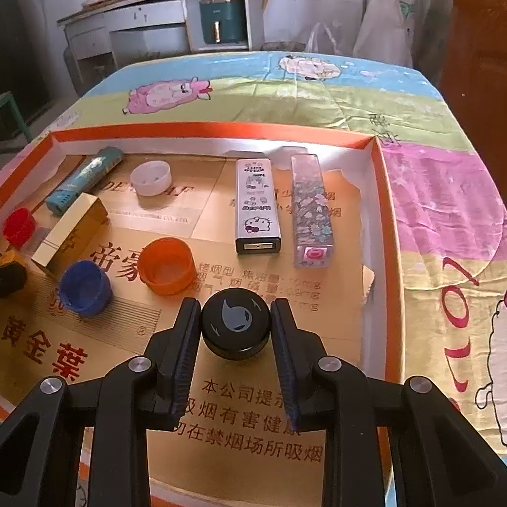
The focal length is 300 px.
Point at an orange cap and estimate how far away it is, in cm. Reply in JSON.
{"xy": [166, 263], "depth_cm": 16.2}
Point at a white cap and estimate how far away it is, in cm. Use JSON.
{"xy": [152, 178], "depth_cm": 21.4}
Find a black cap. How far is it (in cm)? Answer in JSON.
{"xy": [236, 318], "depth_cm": 11.6}
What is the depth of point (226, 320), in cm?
11.5
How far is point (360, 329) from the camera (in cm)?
13.5
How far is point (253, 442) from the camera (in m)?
0.107
